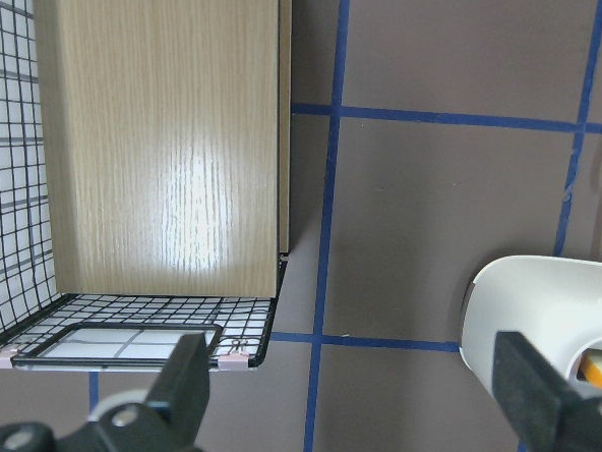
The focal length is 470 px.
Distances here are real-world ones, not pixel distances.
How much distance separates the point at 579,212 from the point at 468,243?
11.7 cm

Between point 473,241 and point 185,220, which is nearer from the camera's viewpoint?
point 185,220

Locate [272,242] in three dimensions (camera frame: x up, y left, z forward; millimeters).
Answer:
(-15, 25, 415)

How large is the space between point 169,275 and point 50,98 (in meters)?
0.179

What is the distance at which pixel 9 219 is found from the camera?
1.387ft

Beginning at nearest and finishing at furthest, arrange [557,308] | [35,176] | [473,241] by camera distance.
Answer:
1. [557,308]
2. [35,176]
3. [473,241]

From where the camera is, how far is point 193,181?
402 mm

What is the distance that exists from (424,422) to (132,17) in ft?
1.598

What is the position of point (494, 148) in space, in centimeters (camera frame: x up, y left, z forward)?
(7.8, -19.5, 47.0)

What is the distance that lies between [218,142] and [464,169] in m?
0.247

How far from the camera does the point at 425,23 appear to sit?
0.458m

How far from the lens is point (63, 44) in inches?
15.40

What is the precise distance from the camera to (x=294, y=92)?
1.519 ft

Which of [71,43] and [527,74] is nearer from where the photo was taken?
[71,43]

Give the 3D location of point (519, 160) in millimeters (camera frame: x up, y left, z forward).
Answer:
(66, -220, 471)

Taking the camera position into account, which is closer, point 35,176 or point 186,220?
point 186,220

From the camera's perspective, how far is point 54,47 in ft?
1.286

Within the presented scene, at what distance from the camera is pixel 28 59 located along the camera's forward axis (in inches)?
16.83

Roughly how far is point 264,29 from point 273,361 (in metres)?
0.330

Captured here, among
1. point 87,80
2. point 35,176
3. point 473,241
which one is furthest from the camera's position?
point 473,241

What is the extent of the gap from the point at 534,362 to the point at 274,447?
45.4 cm

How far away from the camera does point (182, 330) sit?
36.5 centimetres

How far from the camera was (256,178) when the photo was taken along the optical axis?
0.407 m
